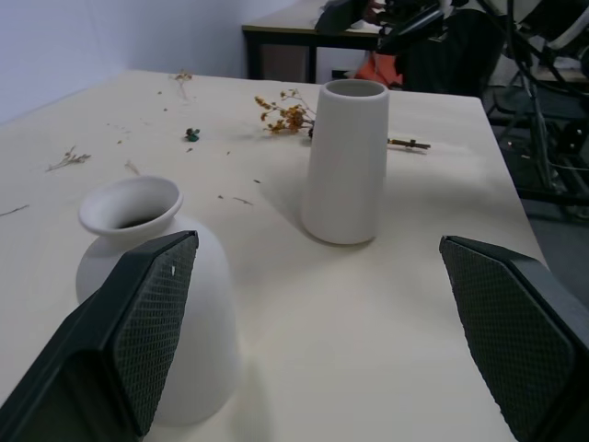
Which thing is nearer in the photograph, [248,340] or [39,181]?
[248,340]

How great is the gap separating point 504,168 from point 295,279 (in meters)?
0.341

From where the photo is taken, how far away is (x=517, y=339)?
69 millimetres

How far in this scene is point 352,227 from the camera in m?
0.324

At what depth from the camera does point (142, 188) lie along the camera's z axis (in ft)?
0.596

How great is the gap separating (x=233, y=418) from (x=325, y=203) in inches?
7.08

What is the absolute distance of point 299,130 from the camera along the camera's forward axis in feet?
1.839

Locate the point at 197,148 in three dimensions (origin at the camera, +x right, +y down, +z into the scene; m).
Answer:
(-0.137, -0.104, 0.512)

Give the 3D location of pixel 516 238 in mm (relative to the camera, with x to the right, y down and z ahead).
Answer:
(222, 16, 360)

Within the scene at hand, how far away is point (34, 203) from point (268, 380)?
348 mm

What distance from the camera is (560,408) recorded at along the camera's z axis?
0.060 m

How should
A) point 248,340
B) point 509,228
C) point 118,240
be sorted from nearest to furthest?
point 118,240, point 248,340, point 509,228

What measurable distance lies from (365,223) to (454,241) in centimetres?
22.8

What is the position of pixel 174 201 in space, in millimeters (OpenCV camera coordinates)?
(-57, -10, 173)

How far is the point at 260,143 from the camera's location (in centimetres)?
52.8

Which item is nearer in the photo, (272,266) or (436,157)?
(272,266)

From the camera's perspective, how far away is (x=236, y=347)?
0.204m

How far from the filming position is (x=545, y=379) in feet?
0.204

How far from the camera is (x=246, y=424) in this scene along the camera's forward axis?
212 millimetres

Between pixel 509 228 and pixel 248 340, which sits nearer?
pixel 248 340

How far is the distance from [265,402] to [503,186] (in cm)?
38.0

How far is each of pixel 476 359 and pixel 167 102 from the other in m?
0.701

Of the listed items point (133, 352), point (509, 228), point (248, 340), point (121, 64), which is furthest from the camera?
point (121, 64)
